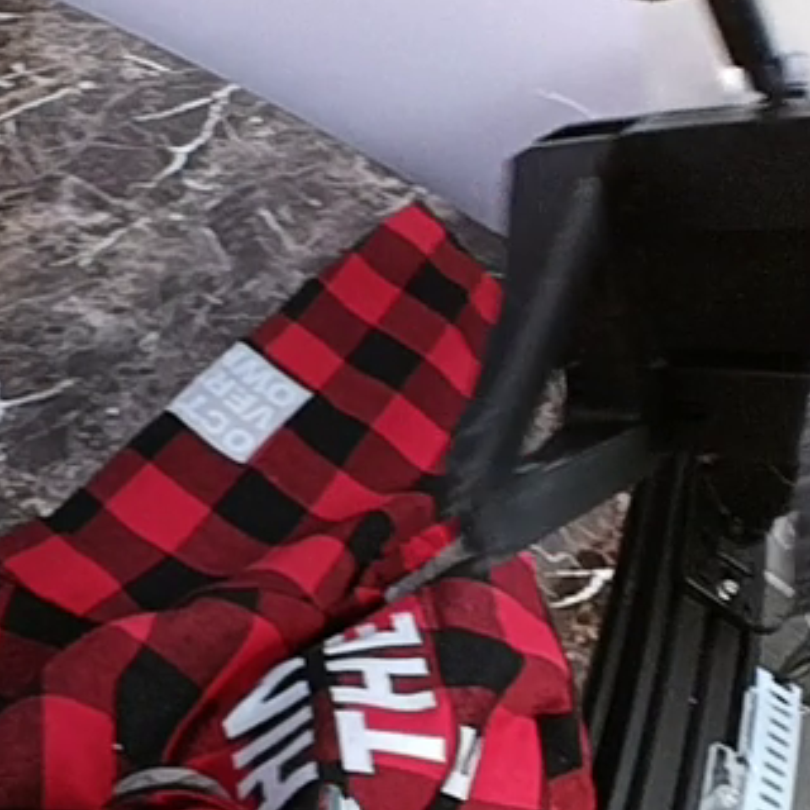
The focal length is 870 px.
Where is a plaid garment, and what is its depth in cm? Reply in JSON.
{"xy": [69, 755], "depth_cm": 25.1}
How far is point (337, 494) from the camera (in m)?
0.449
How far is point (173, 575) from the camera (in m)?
0.386
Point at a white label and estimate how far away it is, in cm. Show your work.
Position in the image: (236, 403)
Edges: (207, 370), (272, 433)
Span in pixels = √((272 - 207)² + (433 - 370)²) = 91 px
Real span ≈ 5.1 cm
Depth = focal length × real span / span in pixels = 870 × 5.1 / 91 = 48.8 cm
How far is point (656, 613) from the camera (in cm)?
48.8
